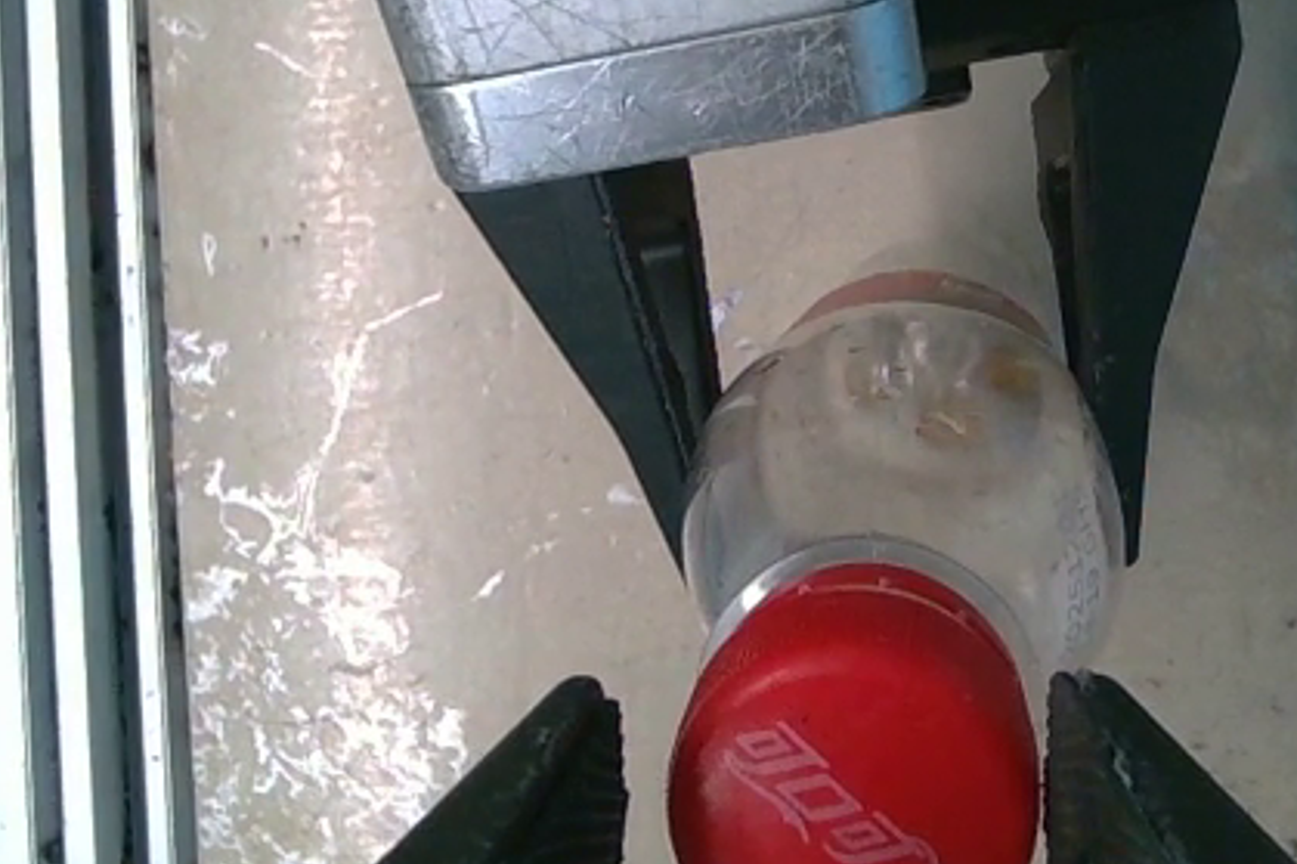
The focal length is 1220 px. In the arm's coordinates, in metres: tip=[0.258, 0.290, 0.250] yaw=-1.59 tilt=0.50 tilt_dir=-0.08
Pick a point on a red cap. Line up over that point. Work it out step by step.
Red cap: pixel (852, 806)
Going straight down, the gripper lands at: (823, 712)
Error right in the image ≈ 0.002 m
Error up in the image ≈ -0.008 m
Image right, in the arm's axes = (cos(yaw), sin(yaw)) = (cos(-1.59), sin(-1.59)) = (-0.019, -1.000)
Image up, in the arm's axes = (-sin(yaw), cos(yaw)) = (1.000, -0.019)
Move = error right · image right + error up · image up = 0.002 · (-0.019, -1.000) + (-0.008) · (1.000, -0.019) = (-0.008, -0.002) m
Goal = tip + move = (0.258, 0.290) + (-0.008, -0.002) = (0.250, 0.288) m
Length of the move = √((-0.008)² + (-0.002)²) = 0.008 m
Already lined up (within 0.02 m)? 0.008 < 0.02, so yes
